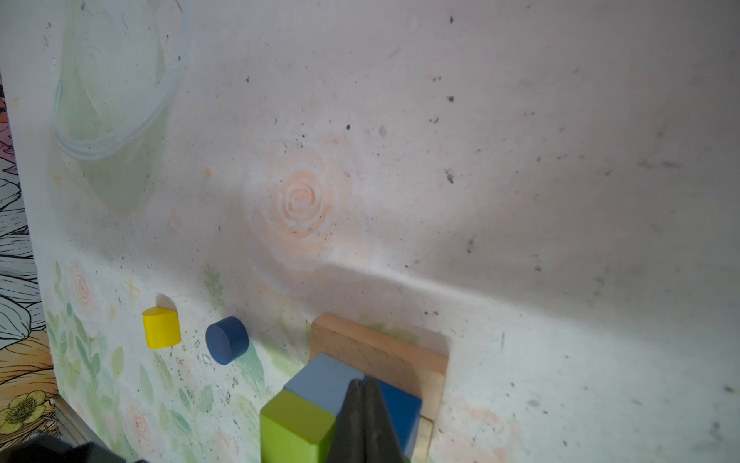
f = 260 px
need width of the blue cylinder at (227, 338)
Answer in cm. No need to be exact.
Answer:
approximately 3 centimetres
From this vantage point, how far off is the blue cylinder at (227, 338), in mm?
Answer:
approximately 187 millimetres
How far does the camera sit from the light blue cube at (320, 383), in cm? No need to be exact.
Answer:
approximately 13 centimetres
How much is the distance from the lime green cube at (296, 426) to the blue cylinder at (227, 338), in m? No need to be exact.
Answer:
approximately 0.11 metres
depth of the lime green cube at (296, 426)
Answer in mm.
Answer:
approximately 103 millimetres
